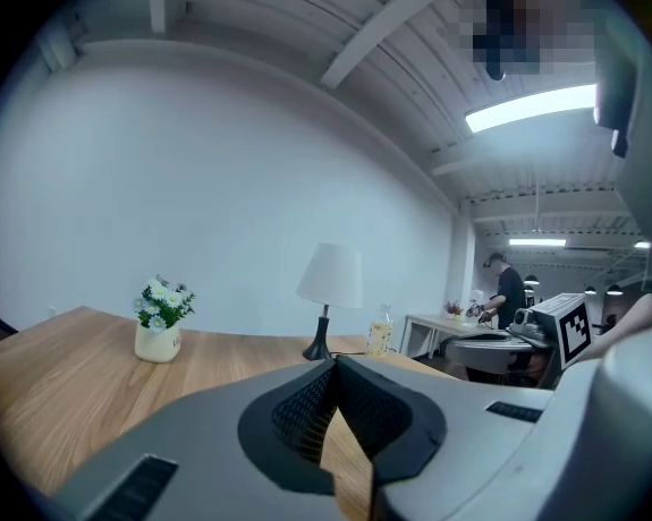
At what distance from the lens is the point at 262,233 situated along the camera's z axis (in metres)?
1.06

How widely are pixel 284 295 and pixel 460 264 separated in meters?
2.62

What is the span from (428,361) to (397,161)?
267.1 centimetres

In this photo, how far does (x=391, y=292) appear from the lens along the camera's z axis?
5.305 ft

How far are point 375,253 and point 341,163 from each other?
81.9 cm

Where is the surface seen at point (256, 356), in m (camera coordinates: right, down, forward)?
(-0.186, 0.251, 0.400)

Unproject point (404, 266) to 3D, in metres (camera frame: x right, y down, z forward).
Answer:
(0.825, 0.062, 1.693)

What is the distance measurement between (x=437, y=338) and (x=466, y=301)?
805 mm

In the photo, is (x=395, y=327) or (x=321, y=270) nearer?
(x=321, y=270)

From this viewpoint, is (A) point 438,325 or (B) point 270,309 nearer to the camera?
(B) point 270,309

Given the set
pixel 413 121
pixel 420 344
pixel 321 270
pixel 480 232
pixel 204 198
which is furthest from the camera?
pixel 480 232

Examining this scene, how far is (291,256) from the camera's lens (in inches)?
45.32

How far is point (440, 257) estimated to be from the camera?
2.09 m

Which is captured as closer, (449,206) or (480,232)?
(449,206)

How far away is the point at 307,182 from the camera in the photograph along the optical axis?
1179 millimetres

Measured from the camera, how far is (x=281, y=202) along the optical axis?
1106mm

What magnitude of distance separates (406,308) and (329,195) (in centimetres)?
145.0

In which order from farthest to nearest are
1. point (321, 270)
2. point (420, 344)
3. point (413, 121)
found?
point (420, 344) > point (413, 121) > point (321, 270)

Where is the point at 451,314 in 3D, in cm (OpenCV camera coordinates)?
(160.2, 68.2, 179.6)

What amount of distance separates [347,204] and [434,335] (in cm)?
230.4

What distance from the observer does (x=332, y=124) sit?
4.070 feet

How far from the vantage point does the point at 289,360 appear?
1.374 feet

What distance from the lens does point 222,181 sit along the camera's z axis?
0.94m
